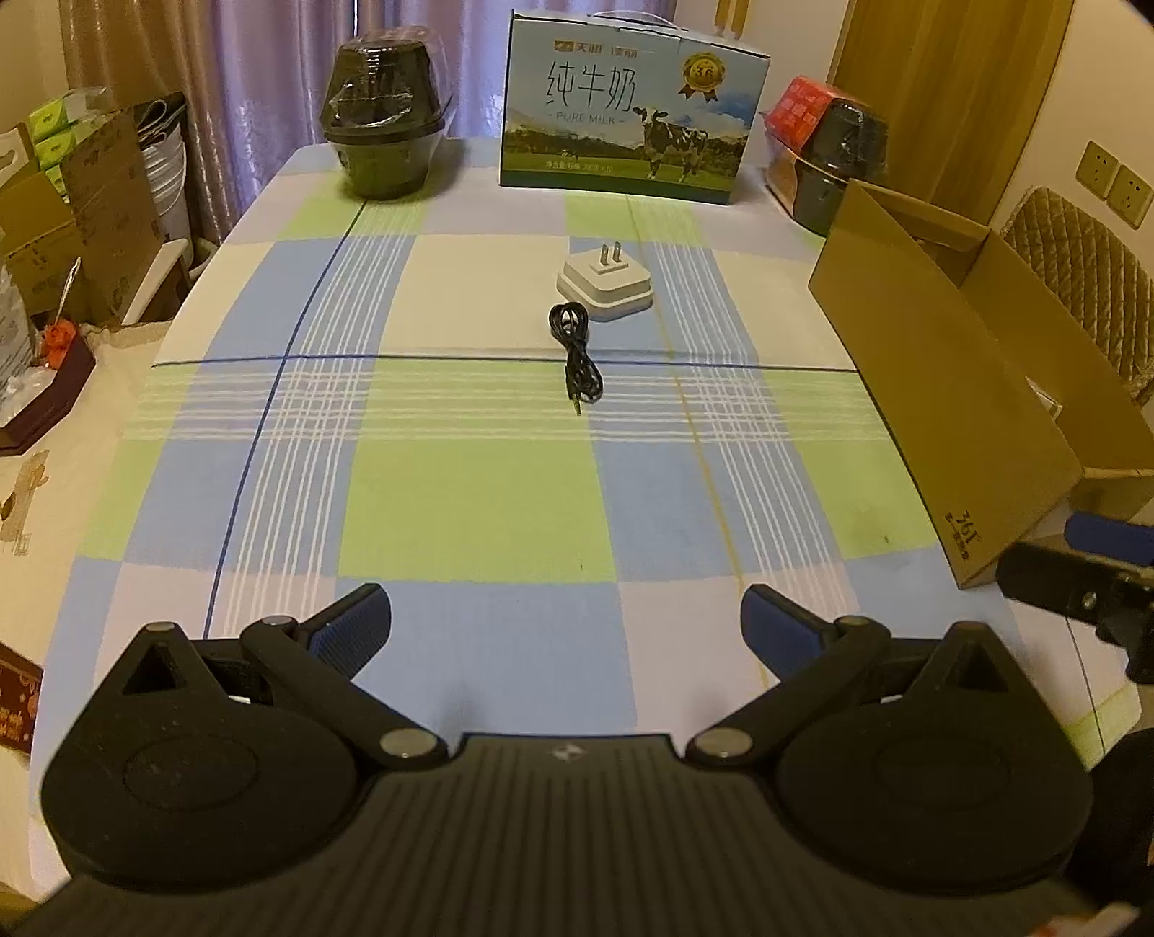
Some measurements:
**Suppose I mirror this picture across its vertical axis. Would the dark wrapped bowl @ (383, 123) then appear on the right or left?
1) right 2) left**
1

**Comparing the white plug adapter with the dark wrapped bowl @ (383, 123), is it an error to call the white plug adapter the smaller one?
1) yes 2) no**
2

